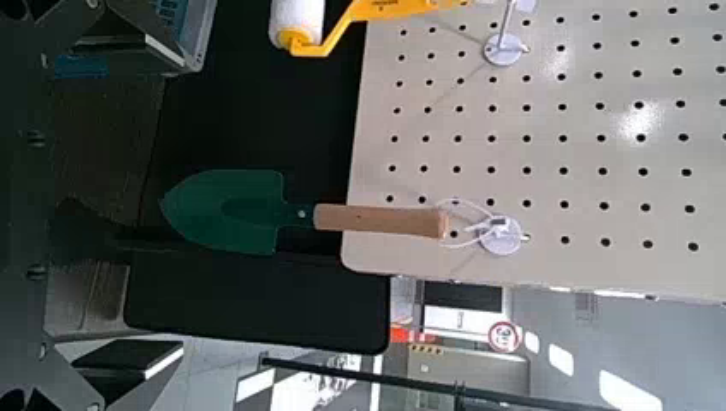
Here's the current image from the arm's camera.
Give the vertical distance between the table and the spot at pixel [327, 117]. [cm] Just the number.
0.0

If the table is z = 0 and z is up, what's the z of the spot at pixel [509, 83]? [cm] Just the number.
3.1

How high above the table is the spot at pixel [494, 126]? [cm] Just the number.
3.4

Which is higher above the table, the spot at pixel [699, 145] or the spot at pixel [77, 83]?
spot at pixel [77, 83]

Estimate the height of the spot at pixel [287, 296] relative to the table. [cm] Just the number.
0.0

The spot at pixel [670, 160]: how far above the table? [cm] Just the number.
4.1

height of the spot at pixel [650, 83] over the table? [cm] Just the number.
3.6

